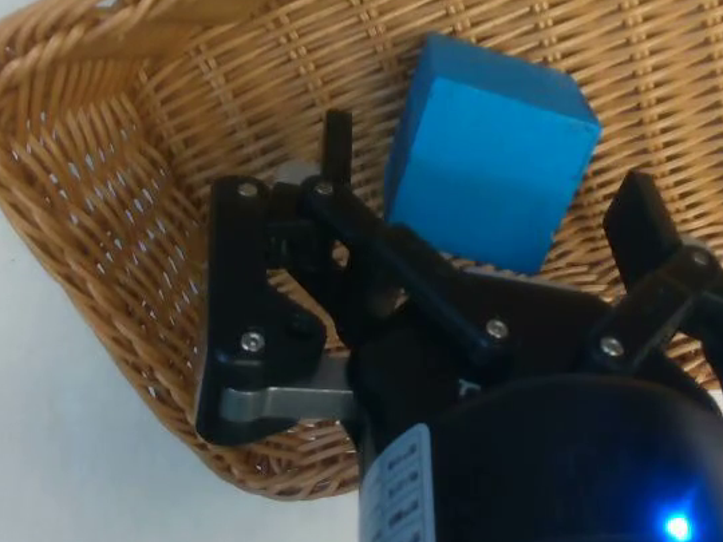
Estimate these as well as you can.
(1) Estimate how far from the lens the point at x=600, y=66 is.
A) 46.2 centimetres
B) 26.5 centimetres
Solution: B) 26.5 centimetres
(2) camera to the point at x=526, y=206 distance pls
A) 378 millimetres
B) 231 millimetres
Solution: B) 231 millimetres
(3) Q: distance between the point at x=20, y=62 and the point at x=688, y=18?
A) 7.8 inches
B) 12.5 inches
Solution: A) 7.8 inches
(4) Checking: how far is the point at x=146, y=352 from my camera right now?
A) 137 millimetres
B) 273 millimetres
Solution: B) 273 millimetres
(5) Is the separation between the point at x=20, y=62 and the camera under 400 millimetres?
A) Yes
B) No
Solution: A) Yes
